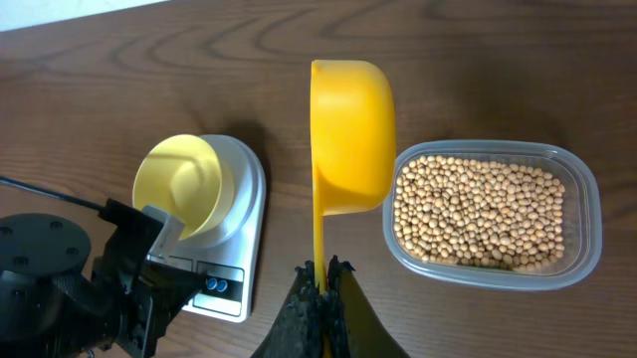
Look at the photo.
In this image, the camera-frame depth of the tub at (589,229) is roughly 24.0cm.
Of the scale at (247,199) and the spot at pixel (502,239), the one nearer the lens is the spot at pixel (502,239).
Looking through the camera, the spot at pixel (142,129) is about 50.4cm away.
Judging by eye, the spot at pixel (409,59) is 39.5cm from the camera.
